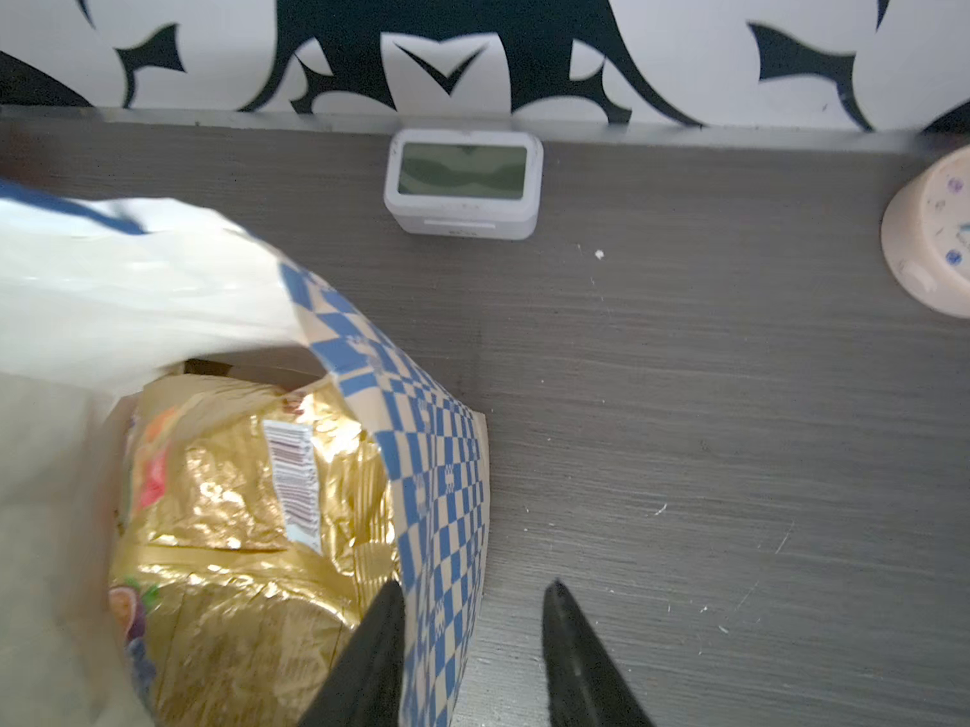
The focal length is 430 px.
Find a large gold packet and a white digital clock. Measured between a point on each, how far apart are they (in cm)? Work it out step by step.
Large gold packet: at (256, 547), depth ~ 19.4 cm
White digital clock: at (462, 185), depth ~ 36.9 cm
Offset in the image plane ~ 23.1 cm
Depth offset = 36.9 - 19.4 = 17.5 cm
Distance = sqrt(offset in the image plane**2 + depth offset**2) = sqrt(23.1**2 + 17.5**2) = 29.0 cm
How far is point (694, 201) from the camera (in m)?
0.392
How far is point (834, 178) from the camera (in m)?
0.383
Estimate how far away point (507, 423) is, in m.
0.370
